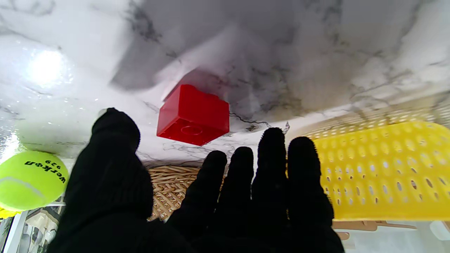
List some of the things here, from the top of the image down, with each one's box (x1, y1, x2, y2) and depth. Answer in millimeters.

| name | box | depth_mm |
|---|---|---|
| red toy block | [156, 84, 229, 146] | 98 |
| yellow plastic basket | [314, 122, 450, 220] | 114 |
| green tennis ball | [0, 151, 69, 211] | 192 |
| brown wicker basket | [148, 166, 199, 220] | 252 |

